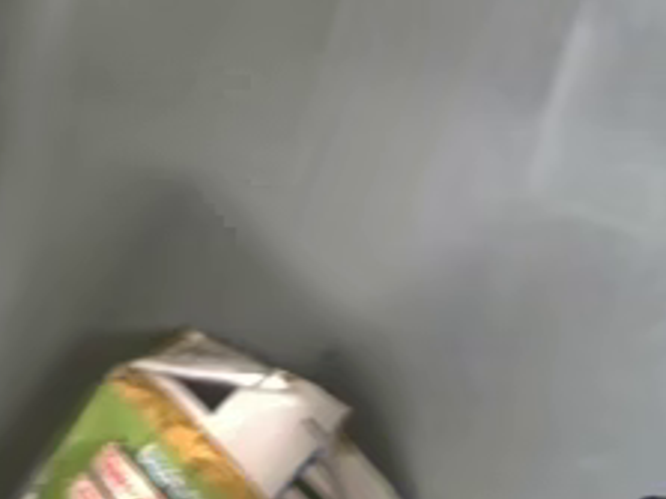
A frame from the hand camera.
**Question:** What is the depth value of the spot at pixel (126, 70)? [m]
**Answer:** 0.176 metres.

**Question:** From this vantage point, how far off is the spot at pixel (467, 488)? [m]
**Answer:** 0.180 metres.

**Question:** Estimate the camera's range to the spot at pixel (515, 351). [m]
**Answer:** 0.176 metres.

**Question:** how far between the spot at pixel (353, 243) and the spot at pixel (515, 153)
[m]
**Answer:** 0.030 metres.

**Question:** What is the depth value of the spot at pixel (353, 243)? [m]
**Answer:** 0.177 metres.

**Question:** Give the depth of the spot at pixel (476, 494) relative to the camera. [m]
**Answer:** 0.180 metres.

